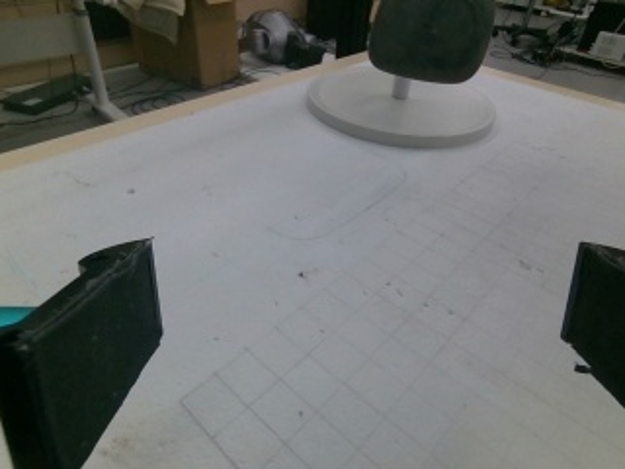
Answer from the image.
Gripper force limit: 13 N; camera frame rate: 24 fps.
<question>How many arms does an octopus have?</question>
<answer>An octopus has eight arms.</answer>
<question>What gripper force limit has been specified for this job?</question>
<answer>13 N</answer>
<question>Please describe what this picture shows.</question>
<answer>Two dark gripper fingers frame a white work surface marked with a faint drawn grid, with a dark rounded object on a round pale base near the far edge and a cluttered room beyond.</answer>
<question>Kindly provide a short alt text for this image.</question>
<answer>Robot gripper above a marked white tabletop</answer>
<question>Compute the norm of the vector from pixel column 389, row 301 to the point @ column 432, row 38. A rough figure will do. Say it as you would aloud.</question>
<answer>two hundred twenty millimetres</answer>
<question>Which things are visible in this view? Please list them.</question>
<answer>Gripper fingers, white tabletop, grid lines, dark rounded object on a round base, cardboard box, cables</answer>
